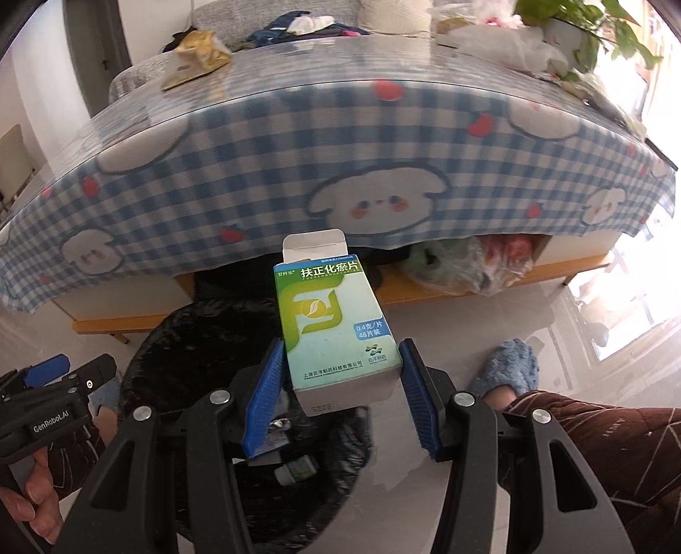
Input: Where along the depth axis is the spot at pixel (x=474, y=93), counting from the camera? Report lengths in centimetres. A rough figure will do.
Output: Roughly 15 cm.
Input: camera to the spot at pixel (x=145, y=203) distance pls
Report lengths in centimetres. A rough figure will do.
Output: Roughly 19 cm.
Input: Does the spot at pixel (x=209, y=409) fall at a range of less than 10 cm from the camera?
Output: Yes.
Input: What's farther from the viewpoint: the spot at pixel (x=164, y=347) or the spot at pixel (x=289, y=192)?
Output: The spot at pixel (x=164, y=347).
Input: Give the depth of the spot at pixel (x=258, y=68) relative to the camera. Report lengths in centimetres. A rough figure will do.
Output: Roughly 24 cm.
Input: I'd like the distance from the camera to the spot at pixel (x=405, y=85). Report lengths in centimetres. A rough figure will do.
Output: Roughly 15 cm.
Input: Any idea how far the spot at pixel (x=164, y=347) is from the spot at pixel (x=405, y=85)? Report lengths in centimetres. A rough figure will do.
Output: Roughly 36 cm.
Input: The spot at pixel (x=474, y=93) is how far from the spot at pixel (x=258, y=68)? Report lengths in centimetres. A rough figure will do.
Output: Roughly 24 cm.
